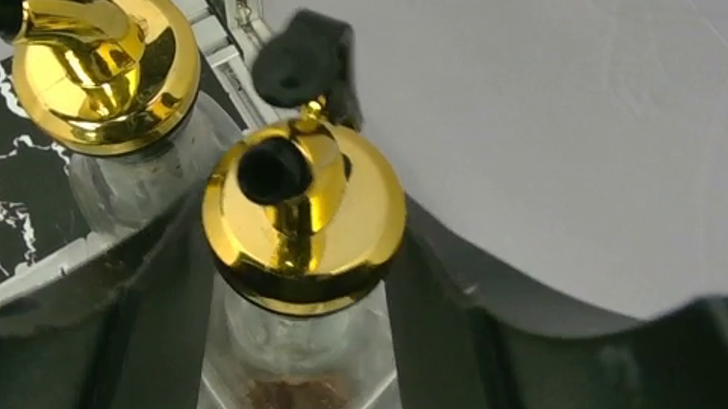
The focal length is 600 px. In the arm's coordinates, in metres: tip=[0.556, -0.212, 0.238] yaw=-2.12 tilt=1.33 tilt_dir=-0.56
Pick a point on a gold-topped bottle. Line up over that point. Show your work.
Gold-topped bottle: at (303, 206)
Spot straight below the gripper: (294, 198)
Gap right in the image ≈ 0.002 m
Gap up in the image ≈ -0.018 m
Image right, in the arm's axes = (cos(yaw), sin(yaw)) = (cos(-2.12), sin(-2.12)) = (-0.522, -0.853)
Image up, in the arm's axes = (-sin(yaw), cos(yaw)) = (0.853, -0.522)
Move = gap right * image right + gap up * image up = 0.002 * (-0.522, -0.853) + (-0.018) * (0.853, -0.522) = (-0.016, 0.008) m
Goal = tip + move = (0.556, -0.212) + (-0.016, 0.008) = (0.540, -0.204) m
Length of the move = sqrt((-0.016)^2 + 0.008^2) = 0.018 m
Lined up already (within 0.02 m)? 0.018 < 0.02, so yes
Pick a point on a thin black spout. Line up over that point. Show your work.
Thin black spout: at (298, 62)
Spot straight below the gripper: (294, 198)
Gap right in the image ≈ 0.000 m
Gap up in the image ≈ 0.004 m
Image right, in the arm's axes = (cos(yaw), sin(yaw)) = (cos(-2.12), sin(-2.12)) = (-0.522, -0.853)
Image up, in the arm's axes = (-sin(yaw), cos(yaw)) = (0.853, -0.522)
Move = gap right * image right + gap up * image up = 0.000 * (-0.522, -0.853) + 0.004 * (0.853, -0.522) = (0.003, -0.002) m
Goal = tip + move = (0.556, -0.212) + (0.003, -0.002) = (0.559, -0.214) m
Length of the move = sqrt(0.003^2 + (-0.002)^2) = 0.004 m
Lined up already (within 0.02 m)? 0.004 < 0.02, so yes
